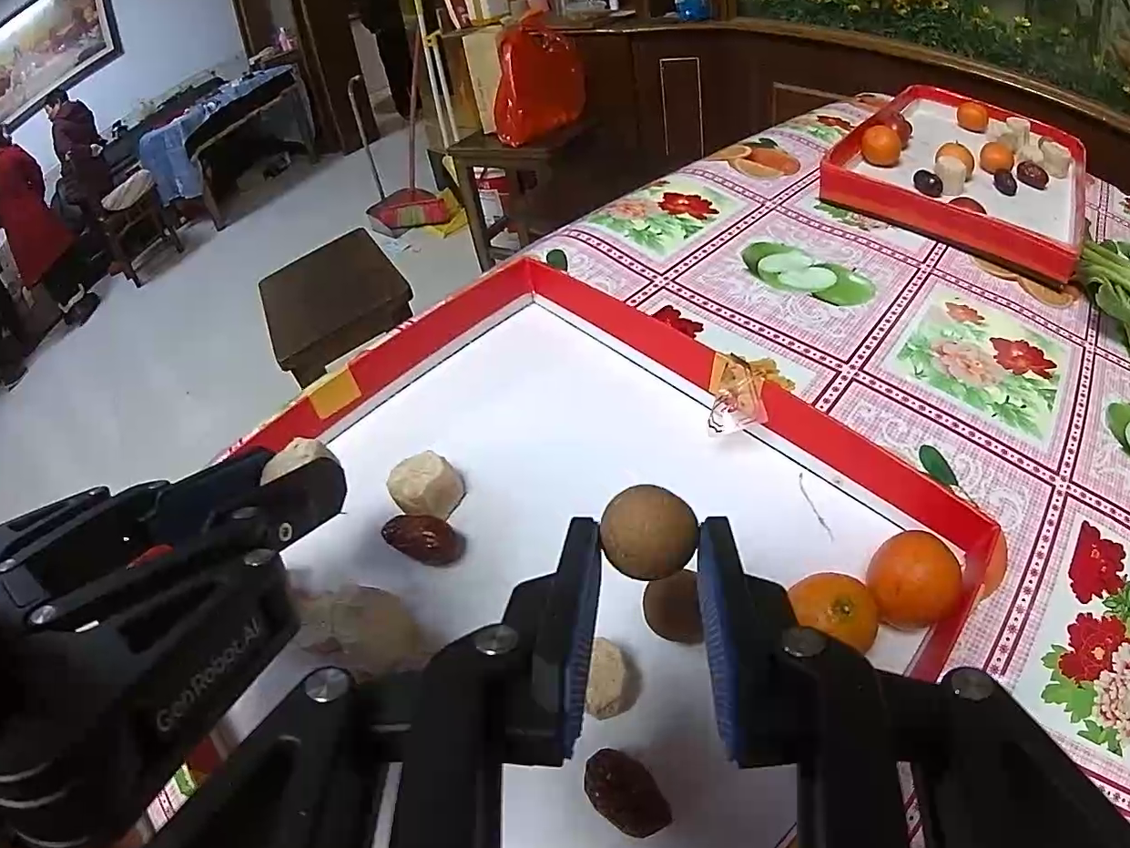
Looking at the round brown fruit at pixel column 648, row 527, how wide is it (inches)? 0.8 in or so.
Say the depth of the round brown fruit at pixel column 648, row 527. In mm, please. 111 mm from the camera.
